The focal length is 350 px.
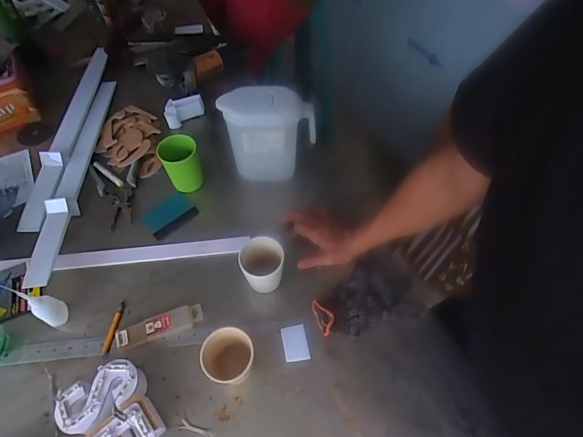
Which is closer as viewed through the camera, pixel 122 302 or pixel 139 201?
pixel 122 302

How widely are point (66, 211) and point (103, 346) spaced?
287 mm

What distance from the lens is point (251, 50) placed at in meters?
1.149

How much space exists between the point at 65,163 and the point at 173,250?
35.0cm

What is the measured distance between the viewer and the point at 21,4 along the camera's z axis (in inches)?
50.71

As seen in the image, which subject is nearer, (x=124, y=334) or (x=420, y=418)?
(x=420, y=418)

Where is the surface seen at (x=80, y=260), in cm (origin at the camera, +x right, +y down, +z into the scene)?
(-40.4, 8.0, 67.1)

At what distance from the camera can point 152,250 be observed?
675mm

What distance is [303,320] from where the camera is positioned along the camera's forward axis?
605 mm

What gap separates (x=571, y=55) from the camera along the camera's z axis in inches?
11.52

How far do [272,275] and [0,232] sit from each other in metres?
0.543

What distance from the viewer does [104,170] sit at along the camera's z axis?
0.802 meters

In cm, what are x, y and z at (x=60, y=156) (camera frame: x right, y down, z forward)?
(-51.1, -13.7, 77.2)

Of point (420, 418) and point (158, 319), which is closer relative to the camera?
point (420, 418)

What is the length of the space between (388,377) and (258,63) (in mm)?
1065

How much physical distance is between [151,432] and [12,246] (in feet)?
1.489

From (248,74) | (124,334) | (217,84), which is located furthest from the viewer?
(248,74)

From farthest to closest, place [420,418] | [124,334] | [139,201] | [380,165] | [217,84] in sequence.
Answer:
1. [380,165]
2. [217,84]
3. [139,201]
4. [124,334]
5. [420,418]

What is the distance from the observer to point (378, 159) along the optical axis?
6.523 ft

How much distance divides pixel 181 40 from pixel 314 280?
2.764 ft

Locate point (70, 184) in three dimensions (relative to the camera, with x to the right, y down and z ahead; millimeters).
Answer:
(-491, -76, 774)

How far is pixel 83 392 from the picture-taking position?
51.1cm

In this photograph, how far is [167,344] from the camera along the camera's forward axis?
583 millimetres
